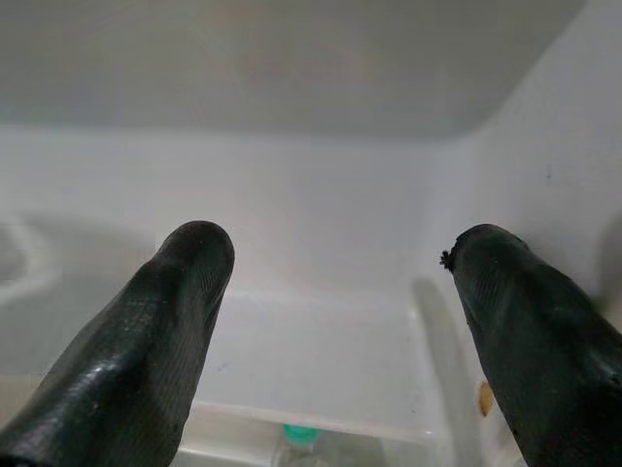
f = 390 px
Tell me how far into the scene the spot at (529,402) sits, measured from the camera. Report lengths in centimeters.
7

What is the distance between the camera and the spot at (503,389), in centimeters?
8

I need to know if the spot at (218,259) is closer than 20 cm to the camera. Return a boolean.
True

